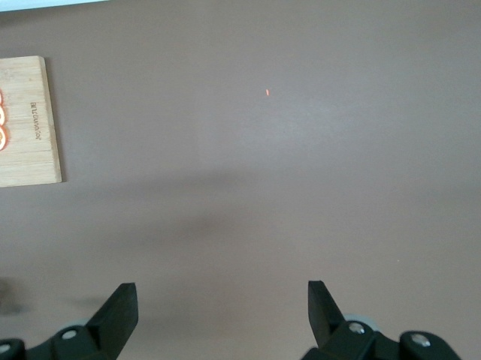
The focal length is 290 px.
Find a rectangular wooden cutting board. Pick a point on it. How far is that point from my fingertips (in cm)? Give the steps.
Where the fingertips would meet: at (223, 286), depth ≈ 16.4 cm
Rectangular wooden cutting board: at (28, 153), depth ≈ 55.0 cm
Forward = object depth - fingertip depth = 55.0 - 16.4 = 38.6 cm
Right of the fingertips ≈ -39.7 cm
Down from the fingertips ≈ -11.3 cm
Total distance = √(forward² + right² + down²) = √(38.6² + (-39.7)² + (-11.3)²) = 56.5 cm
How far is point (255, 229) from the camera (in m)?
0.570
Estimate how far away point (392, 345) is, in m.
0.101
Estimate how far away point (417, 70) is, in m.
0.525
